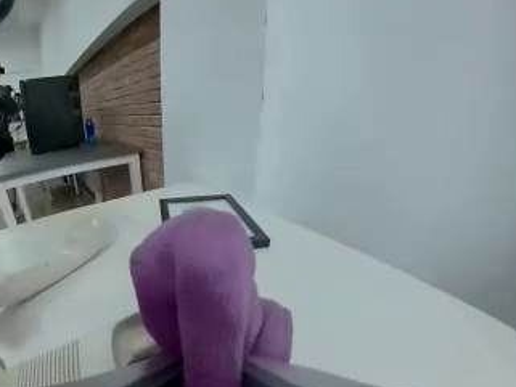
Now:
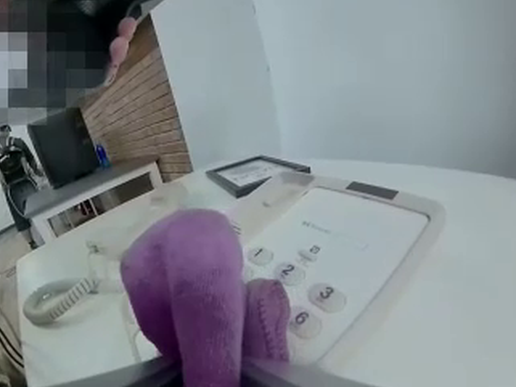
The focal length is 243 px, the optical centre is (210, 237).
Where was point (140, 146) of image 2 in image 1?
[129, 133]
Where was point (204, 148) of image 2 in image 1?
[179, 162]
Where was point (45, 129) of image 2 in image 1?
[37, 88]
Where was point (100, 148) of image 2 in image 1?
[90, 123]
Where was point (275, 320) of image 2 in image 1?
moved
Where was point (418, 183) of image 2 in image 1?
[392, 307]
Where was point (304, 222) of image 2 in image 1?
out of view
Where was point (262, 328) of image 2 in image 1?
moved
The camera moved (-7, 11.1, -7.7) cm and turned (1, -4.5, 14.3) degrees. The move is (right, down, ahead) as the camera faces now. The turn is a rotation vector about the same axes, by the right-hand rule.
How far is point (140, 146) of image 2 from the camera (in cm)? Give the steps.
Match in image 1: (129, 133)
Lens distortion: too large to triangulate
Depth ≈ 153.1 cm
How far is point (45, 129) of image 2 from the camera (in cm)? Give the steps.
Match in image 1: (37, 88)
Lens distortion: too large to triangulate
Depth ≈ 138.1 cm
